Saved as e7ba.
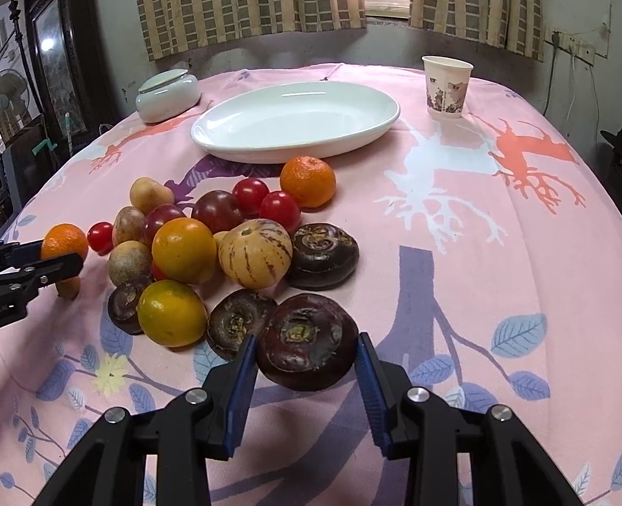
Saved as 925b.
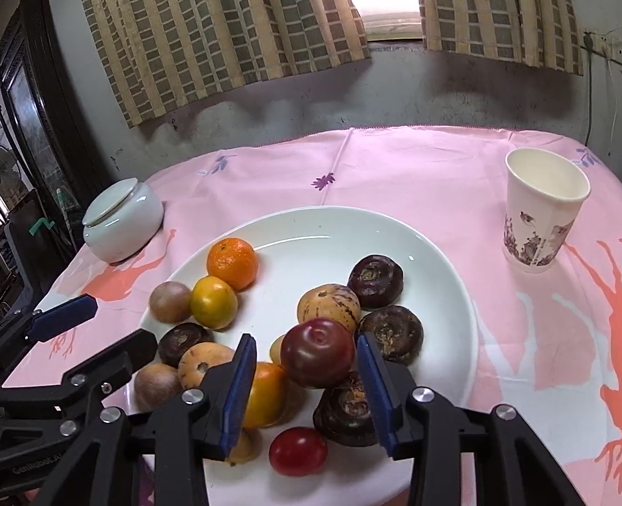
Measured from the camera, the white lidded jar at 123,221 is 32.9 cm away.
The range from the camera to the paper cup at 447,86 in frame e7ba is 30.2 cm.
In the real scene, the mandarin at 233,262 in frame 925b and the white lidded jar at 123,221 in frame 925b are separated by 22.1 cm, point to point.
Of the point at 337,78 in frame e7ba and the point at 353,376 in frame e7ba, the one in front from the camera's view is the point at 353,376 in frame e7ba.
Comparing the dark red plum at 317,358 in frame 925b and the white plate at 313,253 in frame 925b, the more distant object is the white plate.
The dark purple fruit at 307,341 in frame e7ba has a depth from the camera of 10.5 cm.
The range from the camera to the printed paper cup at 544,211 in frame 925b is 14.3 cm.
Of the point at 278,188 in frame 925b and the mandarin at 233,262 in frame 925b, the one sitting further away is the point at 278,188 in frame 925b.
